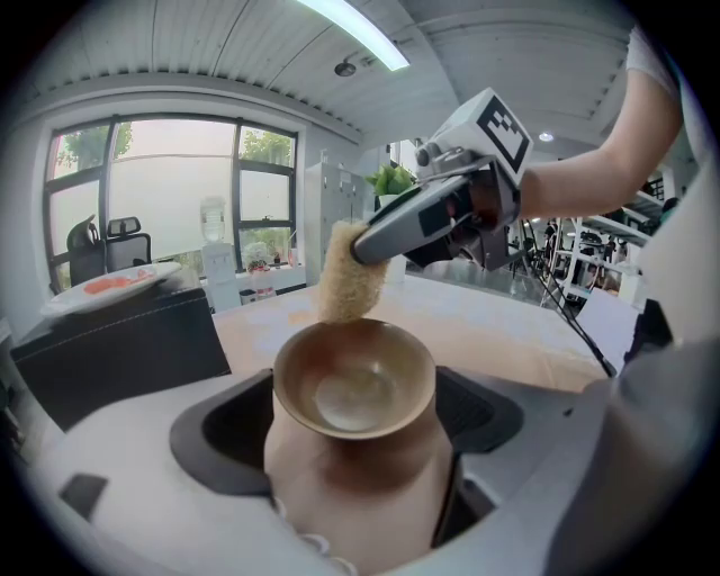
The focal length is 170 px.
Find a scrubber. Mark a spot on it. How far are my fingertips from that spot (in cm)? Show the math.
Where the fingertips would meet: at (368, 365), depth ≈ 11.0 cm
Scrubber: at (349, 279), depth ≈ 13.9 cm
Forward = object depth - fingertip depth = 13.9 - 11.0 = 2.9 cm
Right of the fingertips ≈ -1.4 cm
Down from the fingertips ≈ -6.0 cm
Total distance = √(forward² + right² + down²) = √(2.9² + (-1.4)² + (-6.0)²) = 6.8 cm
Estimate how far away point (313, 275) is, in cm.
247.5
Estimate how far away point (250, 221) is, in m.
2.091
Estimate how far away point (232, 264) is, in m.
1.583
